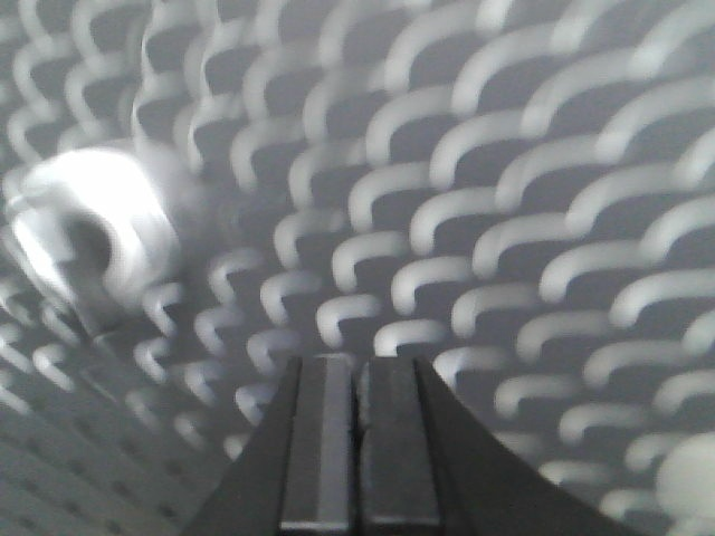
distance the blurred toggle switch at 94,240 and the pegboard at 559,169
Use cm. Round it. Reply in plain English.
Straight-line distance, the blurred toggle switch at 94,240 to the pegboard at 559,169: 13 cm.
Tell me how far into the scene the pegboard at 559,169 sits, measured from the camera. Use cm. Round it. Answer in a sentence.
The scene depth at the pegboard at 559,169 is 14 cm.
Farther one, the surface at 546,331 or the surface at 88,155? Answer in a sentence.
Comparing the surface at 546,331 with the surface at 88,155, the object at greater depth is the surface at 88,155.
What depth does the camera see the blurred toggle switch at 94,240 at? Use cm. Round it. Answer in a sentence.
In camera coordinates, the blurred toggle switch at 94,240 has a depth of 16 cm.
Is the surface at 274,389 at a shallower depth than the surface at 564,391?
nope
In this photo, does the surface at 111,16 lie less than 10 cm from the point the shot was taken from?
nope
